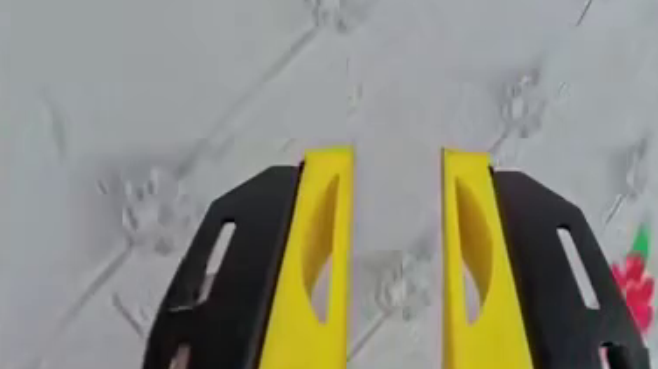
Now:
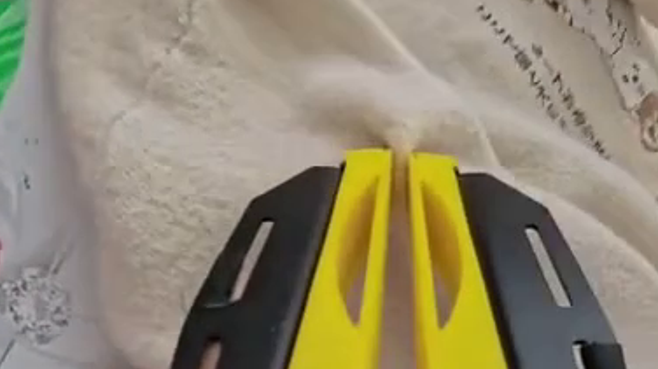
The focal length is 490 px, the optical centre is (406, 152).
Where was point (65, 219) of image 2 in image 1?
[36, 356]
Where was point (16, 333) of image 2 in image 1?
out of view
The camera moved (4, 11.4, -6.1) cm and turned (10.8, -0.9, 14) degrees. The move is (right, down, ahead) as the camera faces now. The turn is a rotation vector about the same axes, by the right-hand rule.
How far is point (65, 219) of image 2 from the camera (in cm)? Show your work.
Match in image 1: (36, 356)
Lens distortion: too large to triangulate
Depth by eye ≈ 19.9 cm
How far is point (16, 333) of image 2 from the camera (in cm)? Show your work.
Match in image 1: out of view, so can't triangulate
Depth by eye ≈ 17.4 cm
